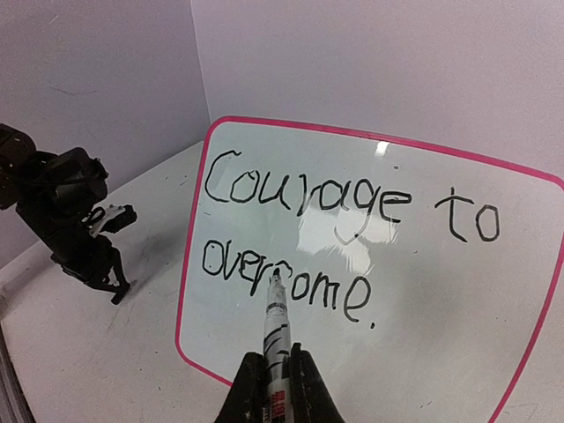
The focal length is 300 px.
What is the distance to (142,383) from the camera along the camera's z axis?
0.323m

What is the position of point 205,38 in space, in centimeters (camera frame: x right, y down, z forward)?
(-19.0, -47.9, 72.6)

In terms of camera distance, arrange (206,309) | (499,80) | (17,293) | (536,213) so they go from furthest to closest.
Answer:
(17,293) → (499,80) → (206,309) → (536,213)

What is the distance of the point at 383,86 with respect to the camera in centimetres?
51.2

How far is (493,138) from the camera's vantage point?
16.68 inches

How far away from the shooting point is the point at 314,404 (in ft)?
0.207

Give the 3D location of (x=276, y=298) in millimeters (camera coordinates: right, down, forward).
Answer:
(1, 37, 128)

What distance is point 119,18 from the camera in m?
0.558

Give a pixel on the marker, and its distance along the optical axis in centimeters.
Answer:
[276,317], 11.4 centimeters

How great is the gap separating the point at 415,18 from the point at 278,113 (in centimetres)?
39.5

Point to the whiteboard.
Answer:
[423, 352]

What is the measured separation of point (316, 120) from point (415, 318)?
1.705 feet

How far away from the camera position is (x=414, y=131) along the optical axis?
1.707 feet

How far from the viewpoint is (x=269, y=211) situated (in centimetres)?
26.8

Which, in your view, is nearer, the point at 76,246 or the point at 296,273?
the point at 296,273

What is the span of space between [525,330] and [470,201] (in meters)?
0.130

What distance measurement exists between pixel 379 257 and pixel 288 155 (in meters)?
0.115

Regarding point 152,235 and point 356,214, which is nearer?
point 356,214

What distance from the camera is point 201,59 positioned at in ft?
2.579
